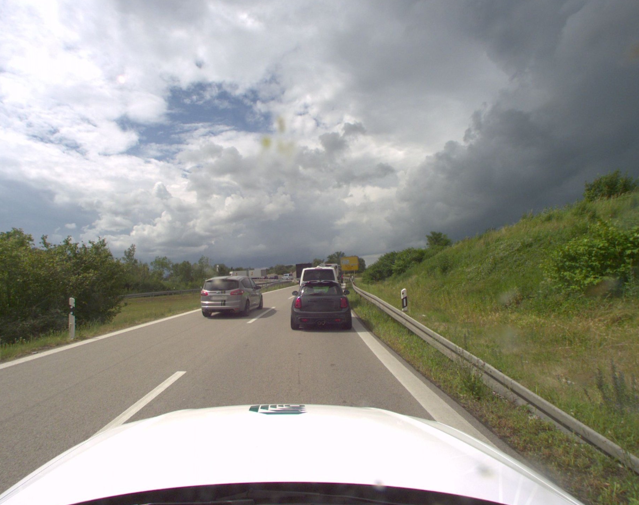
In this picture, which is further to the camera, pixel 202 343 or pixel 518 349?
pixel 202 343

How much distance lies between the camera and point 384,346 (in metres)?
7.53

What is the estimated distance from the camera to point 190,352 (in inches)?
260

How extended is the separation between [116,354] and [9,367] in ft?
5.81

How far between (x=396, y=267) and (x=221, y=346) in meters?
45.6

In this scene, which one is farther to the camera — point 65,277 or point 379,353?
point 65,277

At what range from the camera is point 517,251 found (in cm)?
1887

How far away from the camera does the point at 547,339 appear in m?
7.47

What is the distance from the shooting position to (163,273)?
221 feet

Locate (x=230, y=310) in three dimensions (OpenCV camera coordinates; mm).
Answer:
(-3291, 2063, 11908)

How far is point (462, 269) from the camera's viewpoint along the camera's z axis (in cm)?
2024

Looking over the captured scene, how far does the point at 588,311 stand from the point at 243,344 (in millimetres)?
9530

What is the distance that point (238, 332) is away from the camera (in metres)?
9.12

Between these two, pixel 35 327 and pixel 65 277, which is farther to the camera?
pixel 65 277

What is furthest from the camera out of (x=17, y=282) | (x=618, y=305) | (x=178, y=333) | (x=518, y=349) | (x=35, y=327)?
(x=17, y=282)

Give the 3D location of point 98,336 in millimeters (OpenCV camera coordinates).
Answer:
(-6115, 2277, 8539)

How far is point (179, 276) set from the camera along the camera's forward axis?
74.4 meters

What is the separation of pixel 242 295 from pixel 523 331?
8622 millimetres

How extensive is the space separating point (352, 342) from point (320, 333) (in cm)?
142

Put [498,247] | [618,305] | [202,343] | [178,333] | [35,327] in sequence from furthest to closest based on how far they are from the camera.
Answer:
[498,247] → [35,327] → [618,305] → [178,333] → [202,343]

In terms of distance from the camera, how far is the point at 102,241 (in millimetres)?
16971

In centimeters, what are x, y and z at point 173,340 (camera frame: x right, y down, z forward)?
(-369, 216, 801)

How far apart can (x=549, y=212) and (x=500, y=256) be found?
1165 cm
